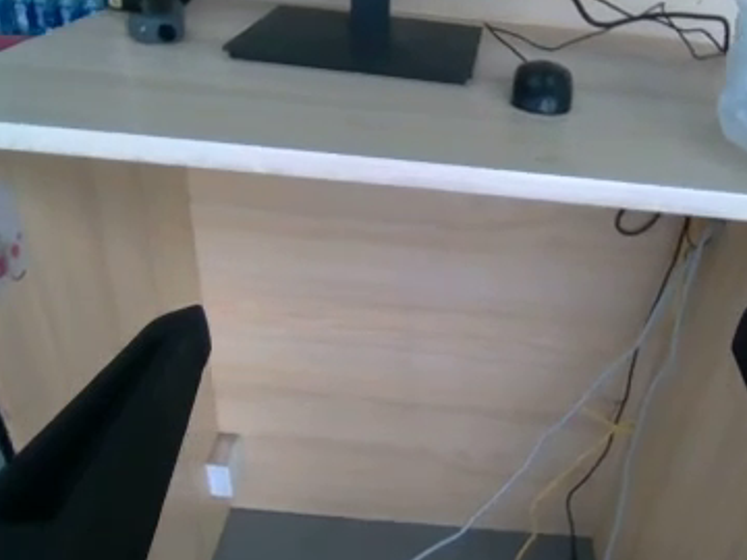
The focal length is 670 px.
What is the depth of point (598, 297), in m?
1.005
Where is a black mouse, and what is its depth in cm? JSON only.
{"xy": [544, 84], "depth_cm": 54.3}
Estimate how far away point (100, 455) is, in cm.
8.9
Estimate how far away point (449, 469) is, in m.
1.232
